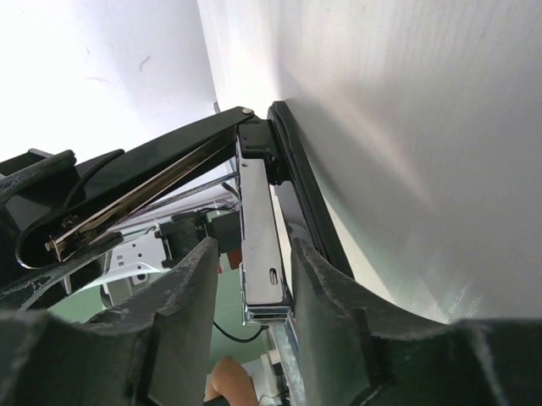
- the point at 514,158 depth (from camera) (metres): 0.073
- depth gap the point at 150,18 vs the point at 503,68 (metres): 0.541
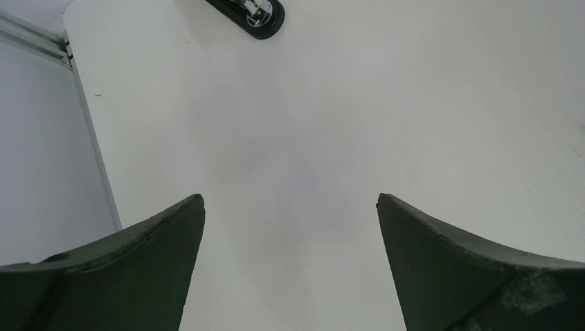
- the point at 273,74 depth (from camera) (metres): 0.287
